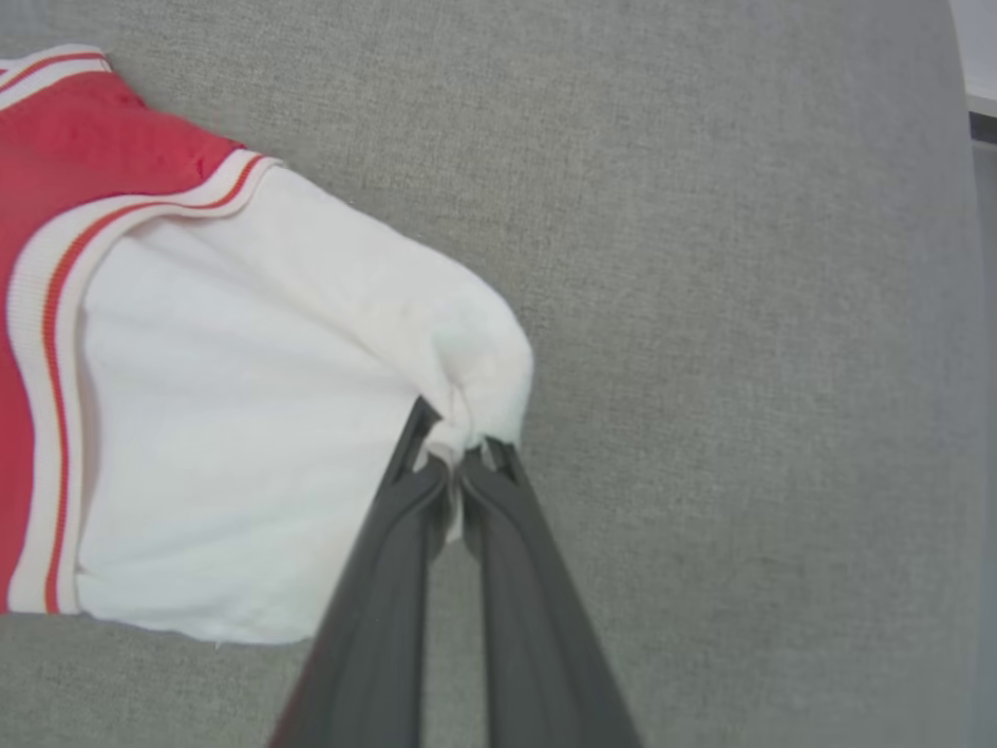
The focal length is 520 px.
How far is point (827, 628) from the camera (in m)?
0.169
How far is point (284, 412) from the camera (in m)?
0.141
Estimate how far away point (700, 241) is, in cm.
18.5
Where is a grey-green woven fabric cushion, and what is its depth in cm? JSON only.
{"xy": [684, 162], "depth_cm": 19.0}
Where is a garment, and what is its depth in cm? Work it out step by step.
Pixel: (120, 341)
Edge pixels: (139, 624), (156, 113)
Size in pixels = √((156 − 139)² + (624 − 113)²) = 511 px
True size ≈ 16.2 cm
Distance = focal length × true size / size in pixels = 520 × 16.2 / 511 = 16.5 cm
